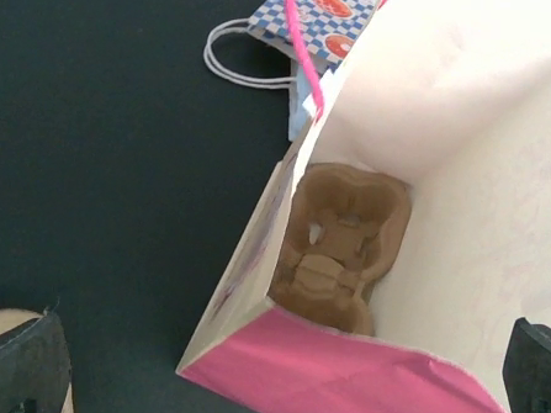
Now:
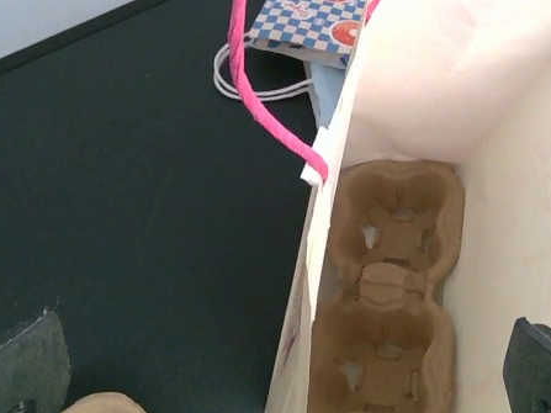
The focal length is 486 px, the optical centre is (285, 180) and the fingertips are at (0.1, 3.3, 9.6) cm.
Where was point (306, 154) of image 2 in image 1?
[310, 85]
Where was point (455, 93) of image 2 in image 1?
[428, 111]
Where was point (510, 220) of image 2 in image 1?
[449, 233]
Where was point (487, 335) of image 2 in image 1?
[406, 332]
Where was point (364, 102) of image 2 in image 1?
[345, 100]
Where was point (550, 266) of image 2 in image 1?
[477, 272]
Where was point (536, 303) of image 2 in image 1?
[459, 303]
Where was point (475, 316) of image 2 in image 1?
[397, 315]
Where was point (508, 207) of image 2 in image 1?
[449, 223]
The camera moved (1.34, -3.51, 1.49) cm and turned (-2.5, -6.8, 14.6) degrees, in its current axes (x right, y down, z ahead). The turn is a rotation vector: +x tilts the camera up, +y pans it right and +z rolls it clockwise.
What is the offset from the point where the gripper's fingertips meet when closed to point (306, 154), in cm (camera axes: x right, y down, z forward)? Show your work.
In image 1: (310, 85)
Lens distortion: small
Corrected for the turn = (310, 85) rotated by (2.5, 6.8, -14.6) degrees = (340, 51)
Disparity in y = 51 - 154 = -103 px
Pixels from centre = 51 - 180 = -129 px
Depth = (focal length · move down - pixels from centre · move ahead) / disparity = (486 · (-3.51) - (-129) · 1.49) / (-103) = (-1705.86 - (-192.21)) / (-103) = -1513.65 / (-103) = 14.7 cm
Right of the camera = (x - centre x) · depth / focal length = (306 - 285) · 14.7 / 486 = 0.6 cm
Down from the camera = (y - centre y) · depth / focal length = (154 - 180) · 14.7 / 486 = -0.8 cm
From the fingertips = (right, down, depth) - fingertips = (0.6, -0.8, 14.7) - (0.1, 3.3, 9.6) = (0.5, -4.1, 5.1) cm
Between the fingers? no
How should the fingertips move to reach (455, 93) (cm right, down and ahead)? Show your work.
In image 1: (428, 111)
Lens distortion: small
Corrected for the turn = (428, 111) rotated by (2.5, 6.8, -14.6) degrees = (468, 43)
Disparity in y = 43 - 93 = -50 px
Pixels from centre = 43 - 180 = -137 px
Depth = (focal length · move down - pixels from centre · move ahead) / disparity = (486 · (-3.51) - (-137) · 1.49) / (-50) = (-1705.86 - (-204.13)) / (-50) = -1501.73 / (-50) = 30.0 cm
Right of the camera ≈ 10.6 cm
Down from the camera ≈ -5.5 cm
From the fingertips = (right, down, depth) - fingertips = (10.6, -5.5, 30.0) - (0.1, 3.3, 9.6) = (10.5, -8.8, 20.4) cm
Between the fingers? no
